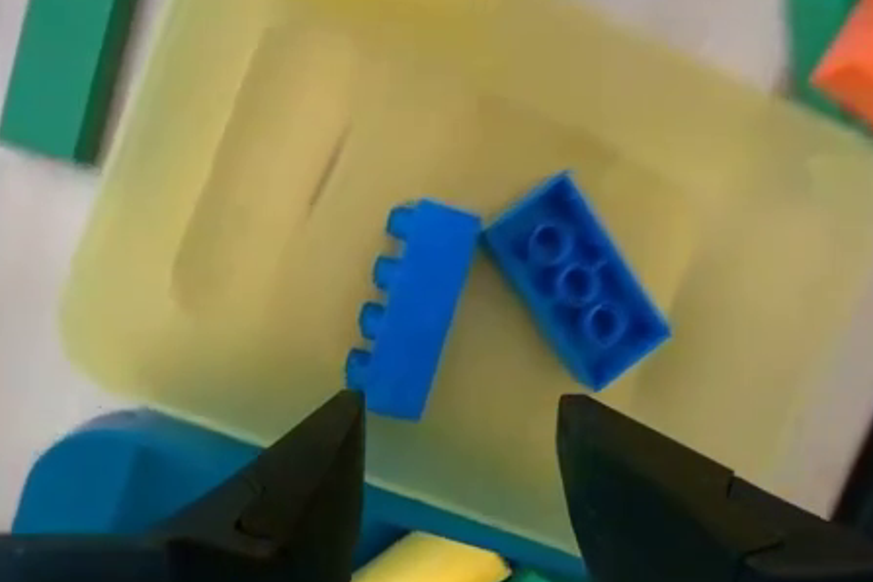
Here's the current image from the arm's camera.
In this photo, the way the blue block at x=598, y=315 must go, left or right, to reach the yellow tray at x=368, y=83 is left.
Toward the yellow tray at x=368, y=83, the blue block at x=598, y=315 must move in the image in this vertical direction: up.
